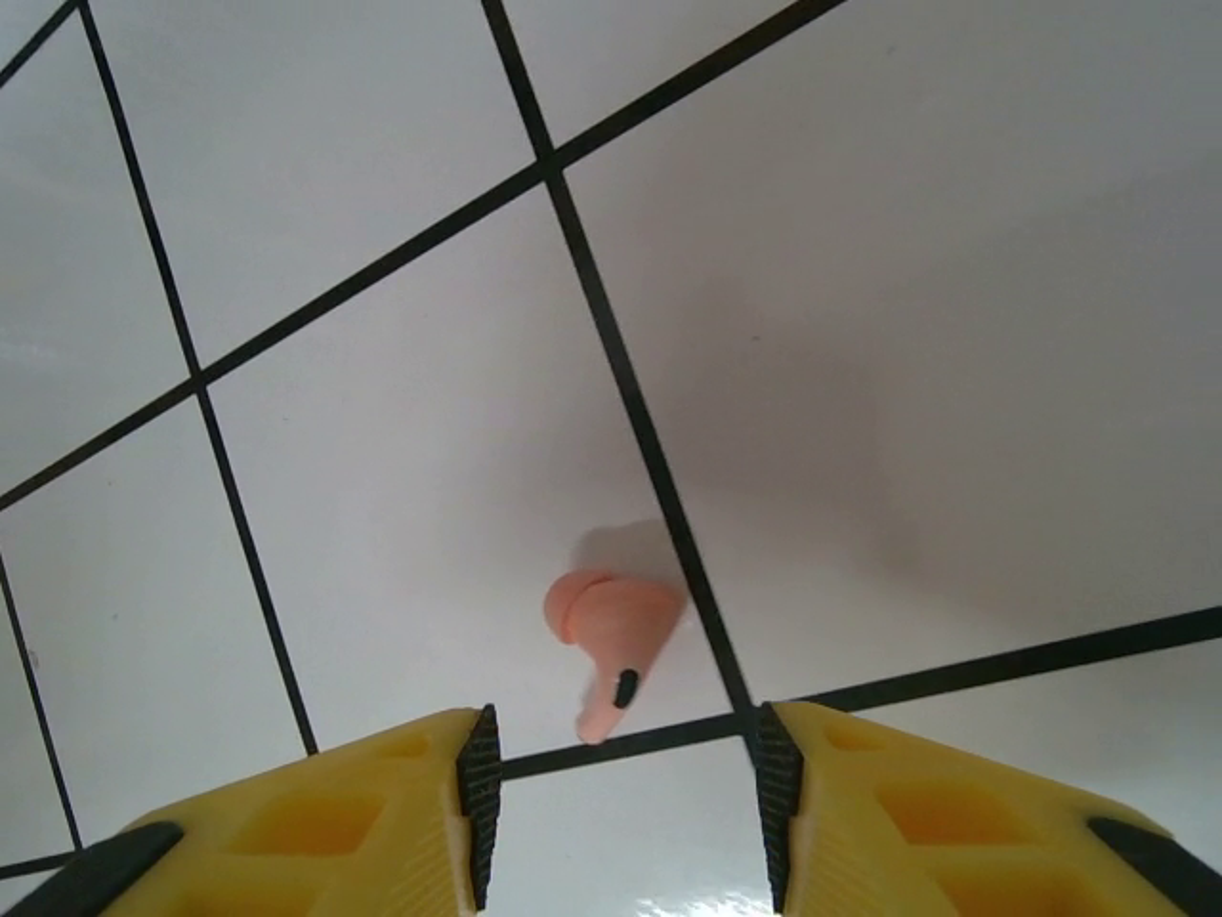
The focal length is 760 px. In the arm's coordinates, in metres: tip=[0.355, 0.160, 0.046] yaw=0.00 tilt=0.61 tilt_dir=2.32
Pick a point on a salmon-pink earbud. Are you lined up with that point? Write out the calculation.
Salmon-pink earbud: pixel (621, 619)
Going straight down, the gripper lands at: (718, 666)
Offset right in the image ≈ -0.015 m
Offset up in the image ≈ 0.008 m
Image right, in the arm's axes = (cos(yaw), sin(yaw)) = (cos(0.00), sin(0.00)) = (1.000, 0.000)
Image up, in the arm's axes = (-sin(yaw), cos(yaw)) = (0.000, 1.000)
Move = offset right × image right + offset up × image up = -0.015 × (1.000, 0.000) + 0.008 × (0.000, 1.000) = (-0.015, 0.008) m
New position = tip + move = (0.355, 0.160) + (-0.015, 0.008) = (0.340, 0.168) m
Distance to move = √((-0.015)² + 0.008²) = 0.017 m
Lined up (within 0.02 m)? 0.017 < 0.02, so yes
